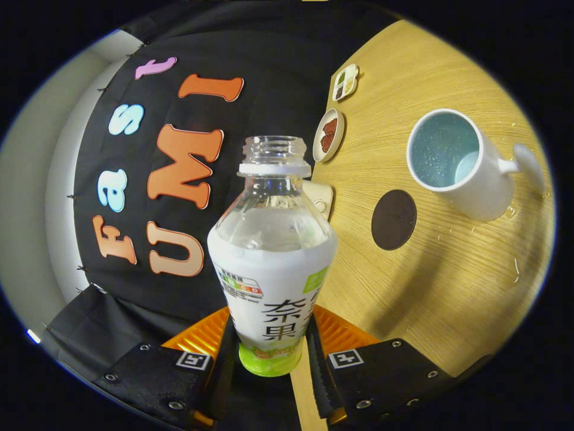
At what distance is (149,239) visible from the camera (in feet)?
2.271

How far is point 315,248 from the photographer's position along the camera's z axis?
7.6cm

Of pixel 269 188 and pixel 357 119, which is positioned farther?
pixel 357 119

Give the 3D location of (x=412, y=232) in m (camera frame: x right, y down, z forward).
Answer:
(0.156, 0.022, 0.205)

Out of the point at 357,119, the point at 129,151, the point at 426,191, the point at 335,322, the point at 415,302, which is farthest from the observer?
the point at 129,151

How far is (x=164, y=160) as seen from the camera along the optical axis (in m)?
0.639

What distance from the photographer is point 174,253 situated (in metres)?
0.717

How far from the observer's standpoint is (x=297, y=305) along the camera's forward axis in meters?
0.083

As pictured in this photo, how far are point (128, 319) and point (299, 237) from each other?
1.174 metres

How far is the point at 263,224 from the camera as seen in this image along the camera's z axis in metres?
0.077

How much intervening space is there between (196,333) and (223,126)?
2.441 feet

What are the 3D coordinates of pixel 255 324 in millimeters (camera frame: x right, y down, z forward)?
(-16, 65, 87)

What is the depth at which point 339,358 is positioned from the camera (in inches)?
2.49

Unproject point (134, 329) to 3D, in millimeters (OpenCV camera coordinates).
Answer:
(-765, 666, 595)

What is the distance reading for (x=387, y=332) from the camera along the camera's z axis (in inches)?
7.01

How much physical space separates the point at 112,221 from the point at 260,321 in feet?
3.257

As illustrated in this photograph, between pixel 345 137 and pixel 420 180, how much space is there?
1.254 feet

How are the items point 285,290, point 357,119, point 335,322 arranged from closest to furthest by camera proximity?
point 285,290
point 335,322
point 357,119

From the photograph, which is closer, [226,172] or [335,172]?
[335,172]

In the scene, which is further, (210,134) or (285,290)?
(210,134)

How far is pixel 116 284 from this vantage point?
0.709 meters

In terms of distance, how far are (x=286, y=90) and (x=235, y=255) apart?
81.2 cm
